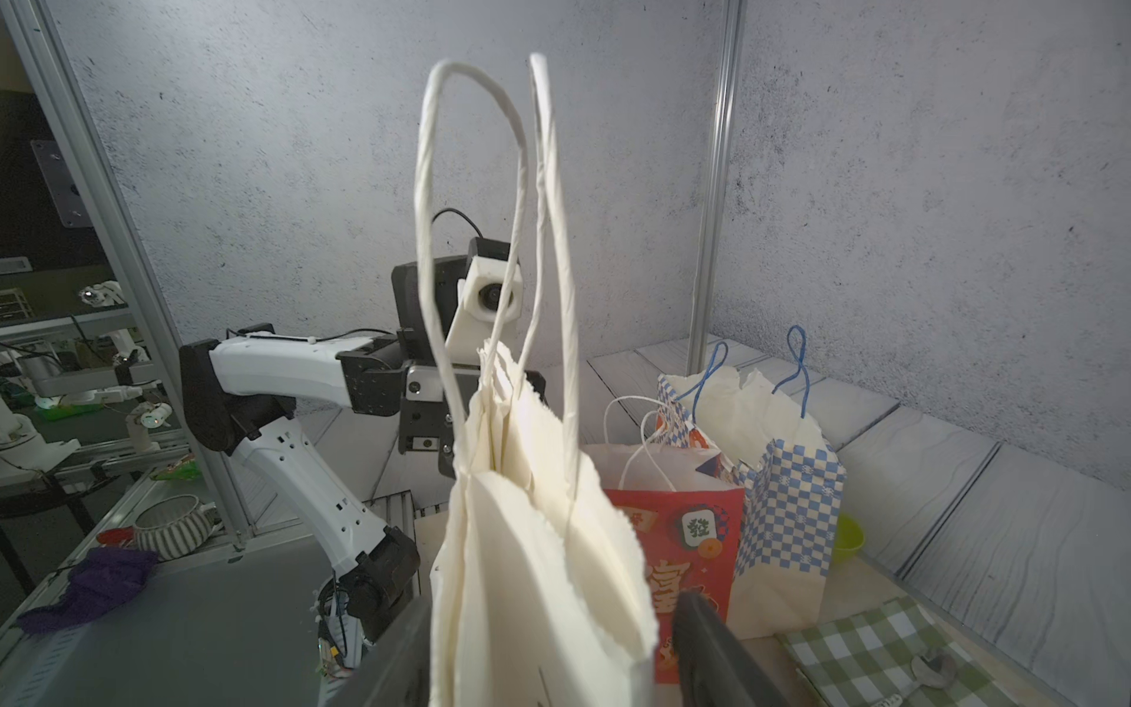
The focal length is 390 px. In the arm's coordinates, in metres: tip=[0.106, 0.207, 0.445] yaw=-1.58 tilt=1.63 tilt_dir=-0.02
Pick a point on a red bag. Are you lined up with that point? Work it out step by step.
Red bag: pixel (685, 521)
Spot straight below the gripper: (561, 602)
Offset right in the picture ≈ 0.125 m
Offset up in the picture ≈ 0.263 m
Picture right, in the arm's axes = (cos(yaw), sin(yaw)) = (cos(-1.58), sin(-1.58)) = (-0.009, -1.000)
Picture up, in the arm's axes = (-sin(yaw), cos(yaw)) = (1.000, -0.009)
Move = offset right * picture right + offset up * picture up = 0.125 * (-0.009, -1.000) + 0.263 * (1.000, -0.009) = (0.262, -0.127) m
New position = tip + move = (0.106, 0.207) + (0.262, -0.127) = (0.368, 0.080) m
Distance to move = sqrt(0.262^2 + (-0.127)^2) = 0.291 m
Lined up (within 0.02 m)? 0.291 >= 0.02, so no
